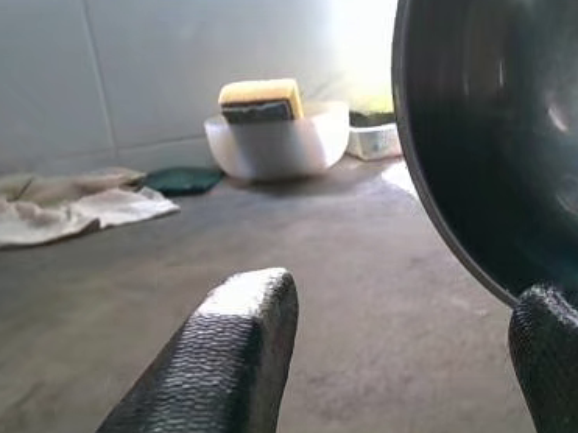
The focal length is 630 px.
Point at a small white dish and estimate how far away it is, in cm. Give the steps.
Pixel: (274, 144)
Edges: (212, 152), (348, 134)
Apparent span = √((348 - 212)² + (152 - 134)²) = 137 px
Physical span ≈ 13.3 cm
Distance from the camera = focal length · physical span / apparent span = 630 · 13.3 / 137 = 61.2 cm
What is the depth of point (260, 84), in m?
0.566
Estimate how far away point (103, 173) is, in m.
0.616
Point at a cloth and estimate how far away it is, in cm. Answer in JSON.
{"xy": [16, 209], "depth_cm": 55.6}
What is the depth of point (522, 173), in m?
0.191
